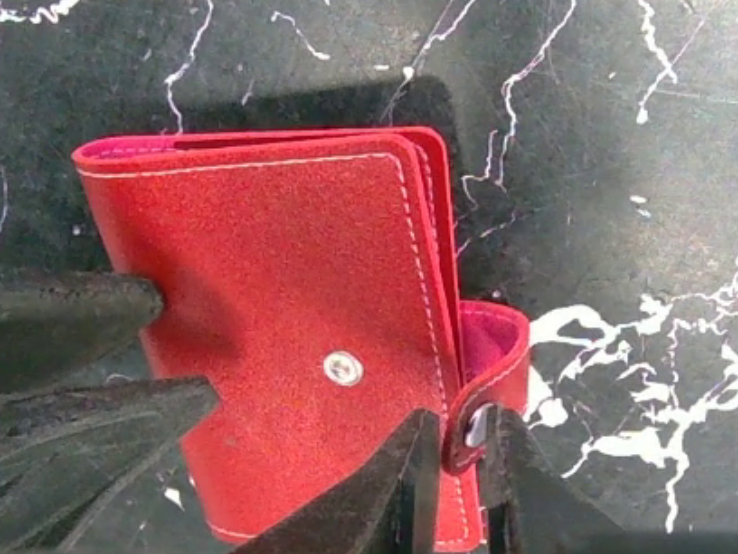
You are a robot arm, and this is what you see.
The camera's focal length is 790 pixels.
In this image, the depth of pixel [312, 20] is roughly 6.4 inches.
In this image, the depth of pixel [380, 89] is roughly 6.5 inches.
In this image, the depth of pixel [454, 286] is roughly 6.6 inches.
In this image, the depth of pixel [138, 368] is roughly 8.3 inches.
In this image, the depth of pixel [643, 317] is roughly 6.8 inches.
